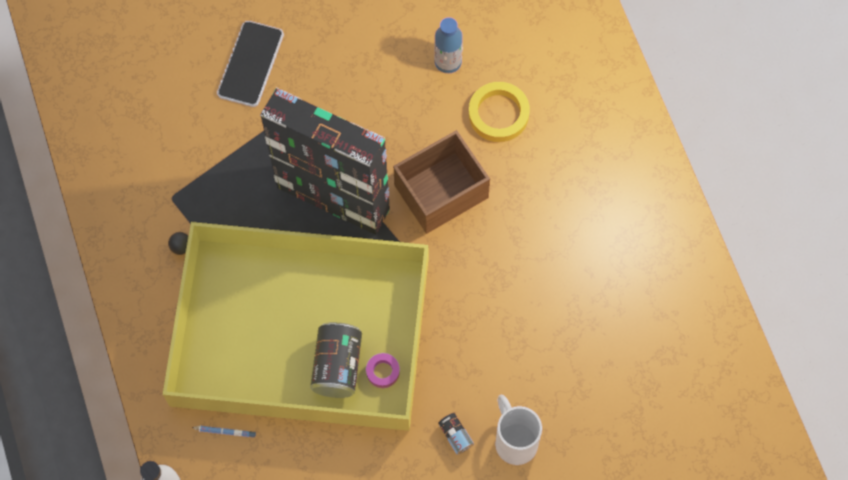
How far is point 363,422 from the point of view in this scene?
2735mm

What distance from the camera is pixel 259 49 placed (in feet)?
9.822

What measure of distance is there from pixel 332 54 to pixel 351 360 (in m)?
0.596

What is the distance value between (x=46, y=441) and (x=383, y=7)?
971 mm

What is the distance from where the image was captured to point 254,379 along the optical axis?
2784mm

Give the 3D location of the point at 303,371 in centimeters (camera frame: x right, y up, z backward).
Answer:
(-20.1, -21.9, -278.8)

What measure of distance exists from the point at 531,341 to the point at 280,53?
0.696 metres

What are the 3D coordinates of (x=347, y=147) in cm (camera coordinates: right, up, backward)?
(-11.9, 14.4, -260.1)

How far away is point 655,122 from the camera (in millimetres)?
2948

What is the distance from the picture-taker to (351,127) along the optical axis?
261.3 cm

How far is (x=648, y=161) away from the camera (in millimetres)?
2922

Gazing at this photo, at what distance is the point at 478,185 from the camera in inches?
110.73

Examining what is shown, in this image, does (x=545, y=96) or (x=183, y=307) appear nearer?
(x=183, y=307)

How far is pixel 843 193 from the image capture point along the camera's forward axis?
3643mm

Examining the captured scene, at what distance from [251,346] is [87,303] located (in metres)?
0.874

